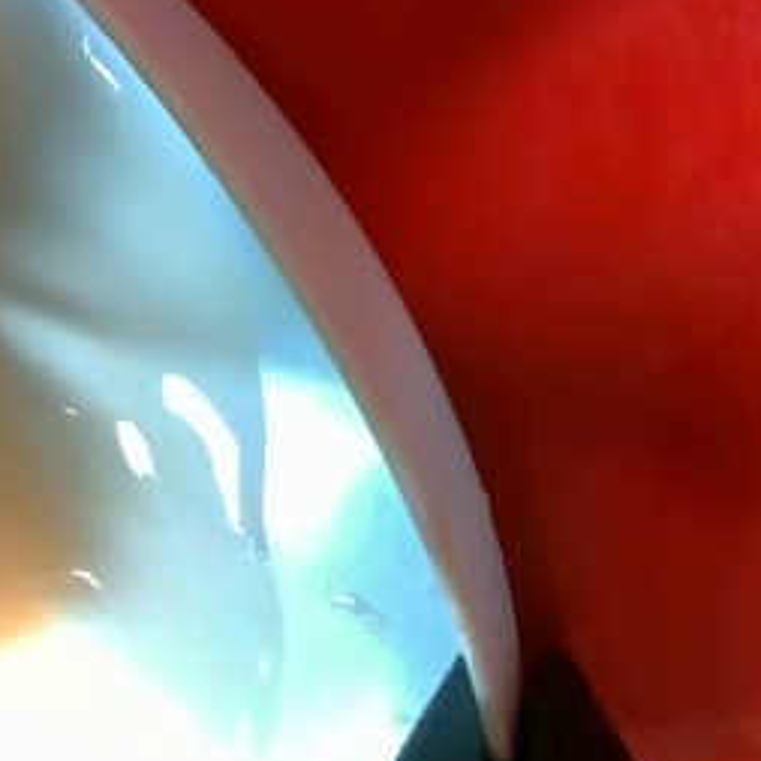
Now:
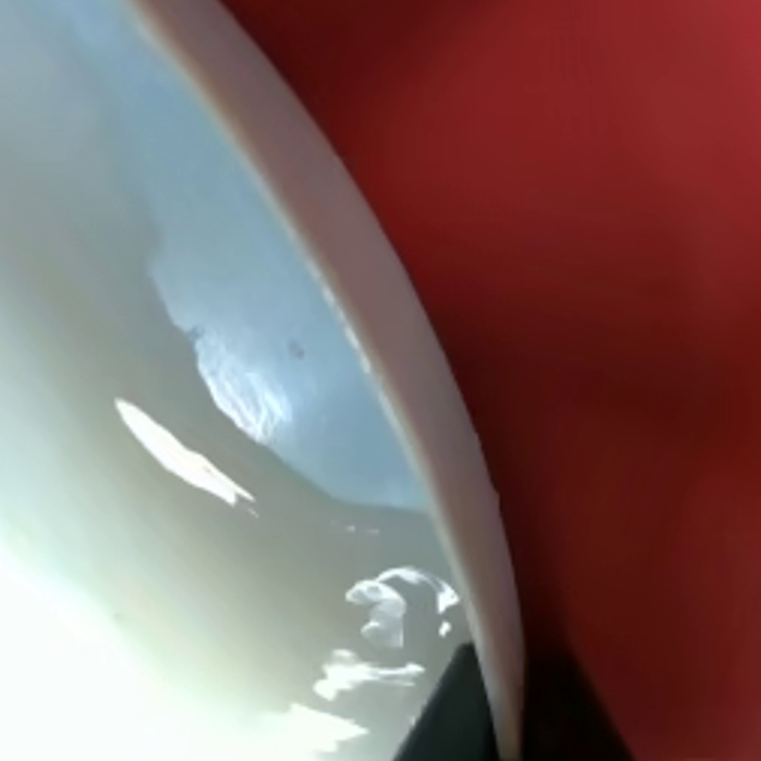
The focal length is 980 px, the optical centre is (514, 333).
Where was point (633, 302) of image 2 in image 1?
[536, 407]
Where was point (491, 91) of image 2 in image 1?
[403, 221]
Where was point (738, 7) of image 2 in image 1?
[607, 154]
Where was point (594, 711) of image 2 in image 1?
on the gripper
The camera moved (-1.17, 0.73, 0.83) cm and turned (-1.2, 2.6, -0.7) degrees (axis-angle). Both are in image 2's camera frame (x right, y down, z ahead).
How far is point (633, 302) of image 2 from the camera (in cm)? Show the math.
Same point in image 1: (536, 407)
Lens distortion: small
Corrected for the turn = (536, 407) rotated by (1.2, -2.6, 0.7) degrees = (491, 386)
Disparity in x = 491 - 633 = -142 px
Pixels from centre = 491 - 514 = -23 px
Depth = (focal length * move right - pixels from centre * move ahead) / disparity = (980 * (-1.17) - (-23) * 0.83) / (-142) = (-1146.6 - (-19.09)) / (-142) = -1127.51 / (-142) = 7.9 cm
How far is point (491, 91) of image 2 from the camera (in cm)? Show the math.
Same point in image 1: (403, 221)
Lens distortion: small
Corrected for the turn = (403, 221) rotated by (1.2, -2.6, 0.7) degrees = (359, 198)
Disparity in x = 359 - 491 = -132 px
Pixels from centre = 359 - 514 = -155 px
Depth = (focal length * move right - pixels from centre * move ahead) / disparity = (980 * (-1.17) - (-155) * 0.83) / (-132) = (-1146.6 - (-128.65)) / (-132) = -1017.95 / (-132) = 7.7 cm
